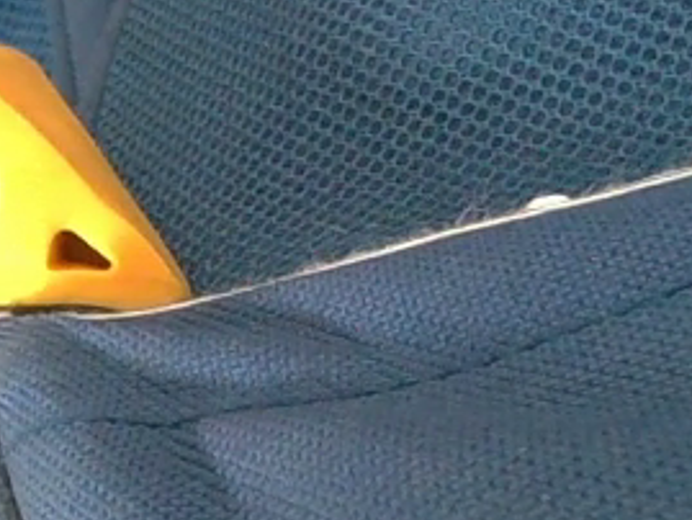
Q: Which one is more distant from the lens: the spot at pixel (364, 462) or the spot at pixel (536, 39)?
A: Between the spot at pixel (364, 462) and the spot at pixel (536, 39), the more distant from the lens is the spot at pixel (536, 39).
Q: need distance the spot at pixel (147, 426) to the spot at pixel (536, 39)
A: Measured point to point, the spot at pixel (147, 426) and the spot at pixel (536, 39) are 6 cm apart.
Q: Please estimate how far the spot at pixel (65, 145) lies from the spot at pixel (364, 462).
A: Measured in 3D, the distance from the spot at pixel (65, 145) to the spot at pixel (364, 462) is 5 cm.
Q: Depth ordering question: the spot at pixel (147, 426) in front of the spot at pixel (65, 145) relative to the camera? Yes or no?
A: Yes.
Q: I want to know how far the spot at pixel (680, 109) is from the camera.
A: Measured from the camera, the spot at pixel (680, 109) is 11 cm away.
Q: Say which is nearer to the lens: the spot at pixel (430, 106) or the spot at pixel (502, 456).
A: Between the spot at pixel (430, 106) and the spot at pixel (502, 456), the one more in the foreground is the spot at pixel (502, 456).
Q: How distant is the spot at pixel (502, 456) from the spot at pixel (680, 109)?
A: From the spot at pixel (680, 109) to the spot at pixel (502, 456) it is 6 cm.
